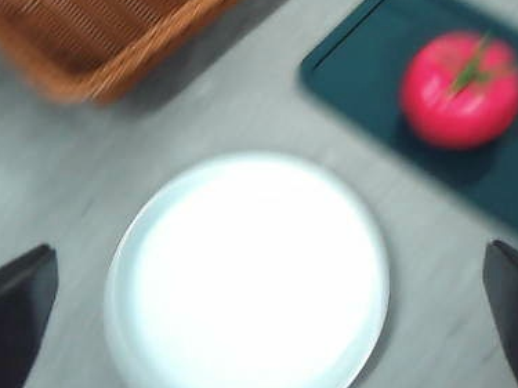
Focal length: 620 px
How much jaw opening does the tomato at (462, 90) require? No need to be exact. About 8 cm, judging by the image.
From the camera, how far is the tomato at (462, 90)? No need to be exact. Close to 42 cm.
